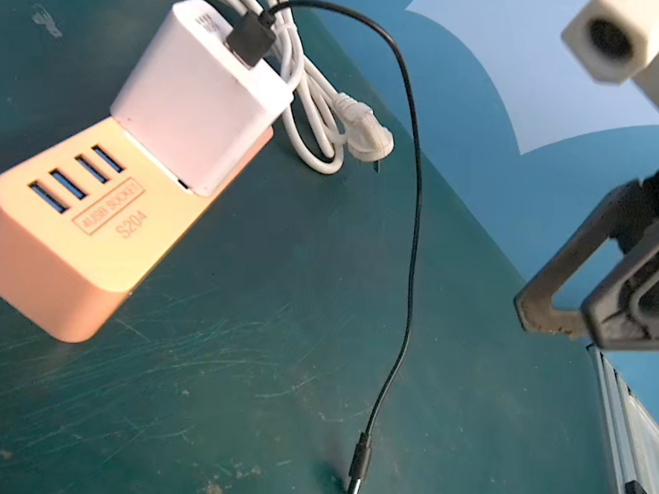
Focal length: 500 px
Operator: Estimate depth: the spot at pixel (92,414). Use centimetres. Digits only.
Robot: 16.6
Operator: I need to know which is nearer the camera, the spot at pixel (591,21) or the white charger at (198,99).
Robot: spot at pixel (591,21)
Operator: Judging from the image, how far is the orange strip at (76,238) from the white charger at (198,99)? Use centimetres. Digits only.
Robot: 6.2
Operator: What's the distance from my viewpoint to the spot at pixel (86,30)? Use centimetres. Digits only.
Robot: 25.6
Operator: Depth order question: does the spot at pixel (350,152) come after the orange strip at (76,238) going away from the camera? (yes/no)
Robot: yes
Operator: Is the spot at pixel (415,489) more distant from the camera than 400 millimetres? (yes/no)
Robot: no
